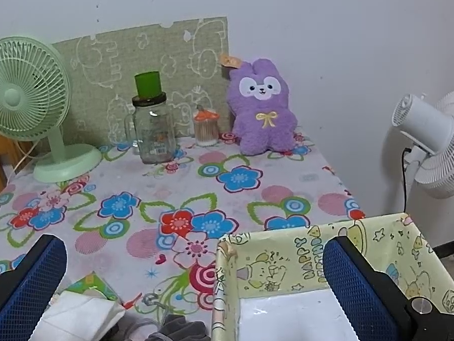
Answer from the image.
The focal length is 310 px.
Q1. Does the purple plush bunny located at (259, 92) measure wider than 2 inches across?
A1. Yes

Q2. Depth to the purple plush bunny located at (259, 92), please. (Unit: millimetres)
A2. ~632 millimetres

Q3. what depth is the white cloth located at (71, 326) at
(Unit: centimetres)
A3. ~21.8 centimetres

